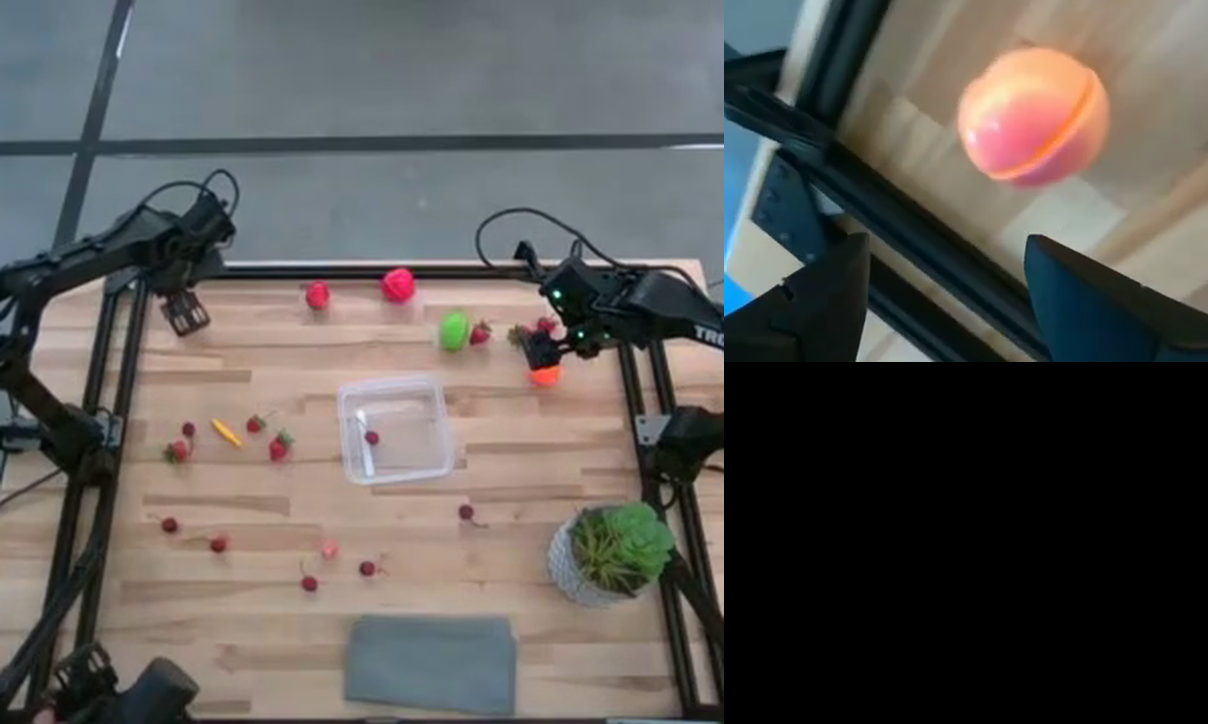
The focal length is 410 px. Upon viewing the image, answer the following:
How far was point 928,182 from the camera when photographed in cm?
23.3

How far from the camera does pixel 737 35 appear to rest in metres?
1.26

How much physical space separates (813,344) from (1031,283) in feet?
0.19

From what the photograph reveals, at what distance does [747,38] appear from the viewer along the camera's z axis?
1.25 m

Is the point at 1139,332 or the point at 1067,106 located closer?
the point at 1139,332

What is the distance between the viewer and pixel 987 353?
0.26m

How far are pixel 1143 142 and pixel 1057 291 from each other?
0.12 m

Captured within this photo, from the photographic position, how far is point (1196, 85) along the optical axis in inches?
6.59

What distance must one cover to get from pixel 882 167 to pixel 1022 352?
13.9cm

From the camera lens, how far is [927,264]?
0.23 m

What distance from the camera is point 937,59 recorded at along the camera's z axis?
0.20 metres

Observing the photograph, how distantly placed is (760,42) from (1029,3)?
131.8 centimetres

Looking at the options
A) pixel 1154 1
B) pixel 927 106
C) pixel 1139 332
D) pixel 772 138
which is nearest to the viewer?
pixel 1139 332

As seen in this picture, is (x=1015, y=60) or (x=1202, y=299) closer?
(x=1015, y=60)

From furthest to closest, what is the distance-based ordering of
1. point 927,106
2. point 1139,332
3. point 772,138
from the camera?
point 927,106 → point 772,138 → point 1139,332

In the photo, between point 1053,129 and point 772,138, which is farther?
point 772,138

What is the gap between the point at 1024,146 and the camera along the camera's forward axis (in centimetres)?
16.7

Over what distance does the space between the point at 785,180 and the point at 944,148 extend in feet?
0.31

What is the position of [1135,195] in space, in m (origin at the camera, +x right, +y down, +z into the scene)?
(0.075, 0.006, 0.193)

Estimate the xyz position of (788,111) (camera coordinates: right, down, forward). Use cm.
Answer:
(-8.9, -3.5, 19.6)

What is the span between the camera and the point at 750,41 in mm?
1242

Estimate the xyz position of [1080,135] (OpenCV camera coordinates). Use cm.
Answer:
(4.3, -1.8, 16.5)
